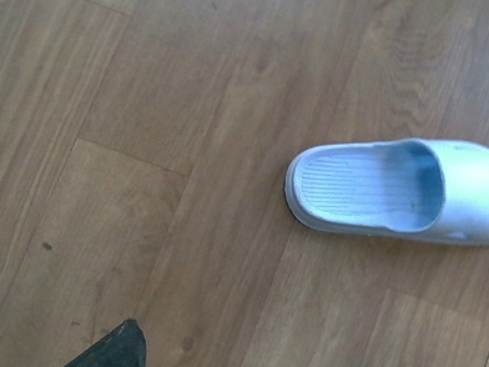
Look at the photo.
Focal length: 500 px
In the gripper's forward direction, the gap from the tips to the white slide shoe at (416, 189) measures 14.1 inches.
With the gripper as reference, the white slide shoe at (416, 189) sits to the right.
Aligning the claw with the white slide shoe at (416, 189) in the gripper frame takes 4.1 inches right and 5.2 inches down.
